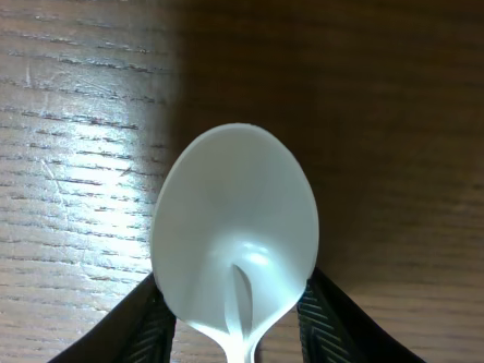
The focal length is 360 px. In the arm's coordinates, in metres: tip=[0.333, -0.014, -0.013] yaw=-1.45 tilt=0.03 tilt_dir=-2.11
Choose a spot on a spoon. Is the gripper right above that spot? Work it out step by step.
Spoon: at (234, 230)
Spot straight below the gripper: (229, 295)
Gap right in the image ≈ 0.002 m
Gap up in the image ≈ 0.025 m
Image right, in the arm's axes = (cos(yaw), sin(yaw)) = (cos(-1.45), sin(-1.45)) = (0.121, -0.993)
Image up, in the arm's axes = (-sin(yaw), cos(yaw)) = (0.993, 0.121)
Move = gap right × image right + gap up × image up = 0.002 × (0.121, -0.993) + 0.025 × (0.993, 0.121) = (0.025, 0.001) m
New position = tip + move = (0.333, -0.014) + (0.025, 0.001) = (0.358, -0.013) m
Distance to move = √(0.025² + 0.001²) = 0.025 m
Lined up (within 0.02 m)? 0.025 ≥ 0.02, so no
